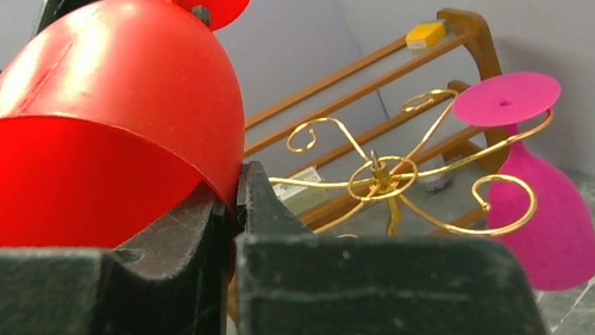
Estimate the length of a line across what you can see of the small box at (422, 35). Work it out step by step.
Physical size: about 5.5 cm
Endpoints: (405, 42), (445, 28)
Apparent size = sqrt((445 - 405)^2 + (42 - 28)^2) = 42 px
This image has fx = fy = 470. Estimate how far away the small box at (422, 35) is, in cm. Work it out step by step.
Distance from the camera = focal length * physical size / apparent size = 470 * 5.5 / 42 = 61.5 cm
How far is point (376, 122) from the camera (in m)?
1.075
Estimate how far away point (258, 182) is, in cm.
11.8
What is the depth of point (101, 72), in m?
0.110
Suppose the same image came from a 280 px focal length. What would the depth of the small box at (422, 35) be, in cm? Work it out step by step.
Distance from the camera = focal length * physical size / apparent size = 280 * 5.5 / 42 = 36.7 cm
